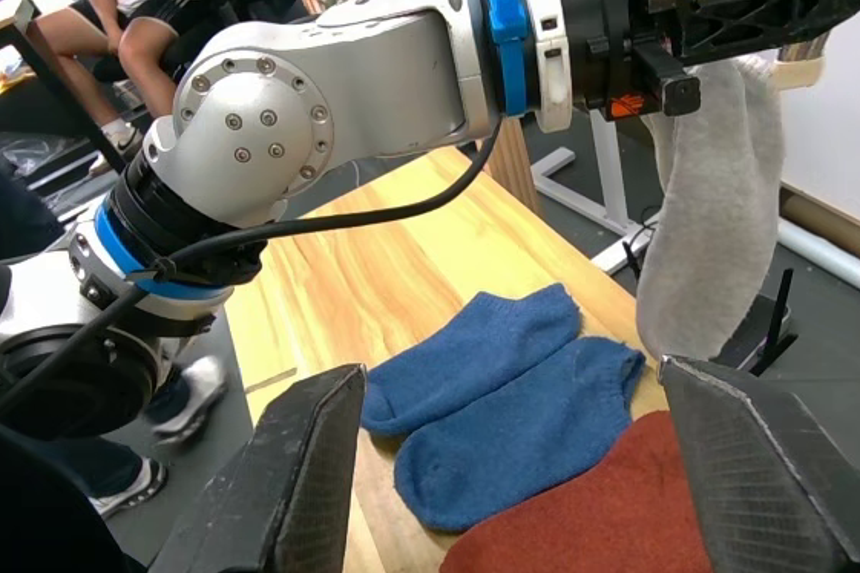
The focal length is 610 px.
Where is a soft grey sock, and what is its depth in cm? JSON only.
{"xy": [719, 153], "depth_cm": 26.9}
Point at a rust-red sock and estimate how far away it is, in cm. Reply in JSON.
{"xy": [577, 563], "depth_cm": 30.5}
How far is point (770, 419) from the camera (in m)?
0.074
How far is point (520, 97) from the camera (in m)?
0.222
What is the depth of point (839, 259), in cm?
112.5
